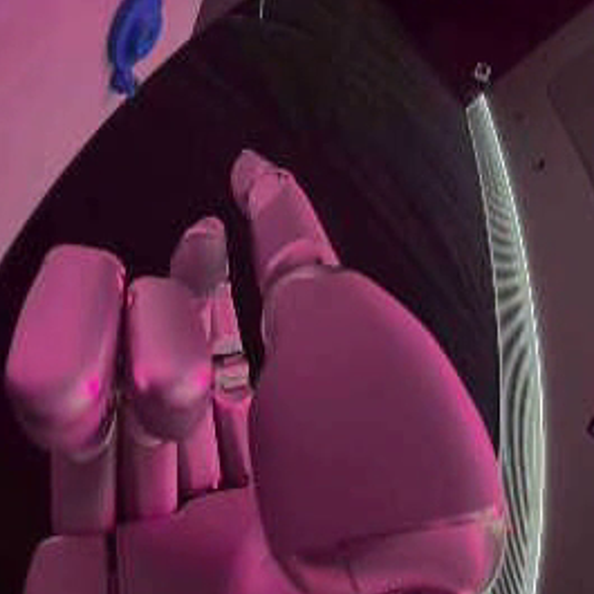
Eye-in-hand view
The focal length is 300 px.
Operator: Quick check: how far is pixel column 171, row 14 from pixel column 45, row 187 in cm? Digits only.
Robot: 17.9
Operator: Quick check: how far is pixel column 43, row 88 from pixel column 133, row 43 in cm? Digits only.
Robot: 8.1
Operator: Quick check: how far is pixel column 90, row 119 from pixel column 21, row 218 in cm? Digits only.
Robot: 8.9
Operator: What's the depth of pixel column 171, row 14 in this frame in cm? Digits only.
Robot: 23.3
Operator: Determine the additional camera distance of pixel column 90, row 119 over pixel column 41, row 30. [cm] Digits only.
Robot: 10.3
